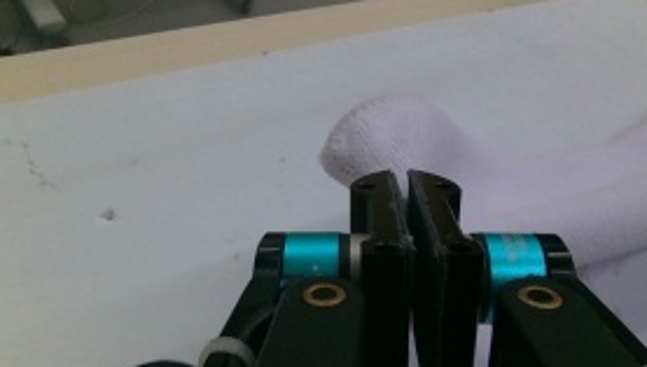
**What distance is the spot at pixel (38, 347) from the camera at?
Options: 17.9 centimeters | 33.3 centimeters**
17.9 centimeters

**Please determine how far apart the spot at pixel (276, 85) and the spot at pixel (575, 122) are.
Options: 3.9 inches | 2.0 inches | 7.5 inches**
7.5 inches

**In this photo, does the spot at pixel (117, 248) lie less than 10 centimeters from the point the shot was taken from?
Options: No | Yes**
No

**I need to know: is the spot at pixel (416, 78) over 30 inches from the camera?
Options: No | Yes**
No

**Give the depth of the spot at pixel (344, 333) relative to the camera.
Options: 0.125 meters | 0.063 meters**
0.063 meters

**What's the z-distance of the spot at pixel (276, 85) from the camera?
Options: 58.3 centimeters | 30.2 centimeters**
30.2 centimeters

